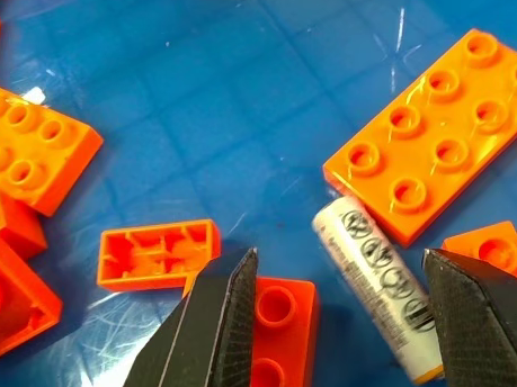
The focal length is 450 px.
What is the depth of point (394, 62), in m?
0.147
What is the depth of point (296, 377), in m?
0.100
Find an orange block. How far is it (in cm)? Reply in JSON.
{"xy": [421, 151], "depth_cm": 12.2}
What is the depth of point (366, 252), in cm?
11.1
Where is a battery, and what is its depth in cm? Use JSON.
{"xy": [391, 295], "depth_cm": 10.6}
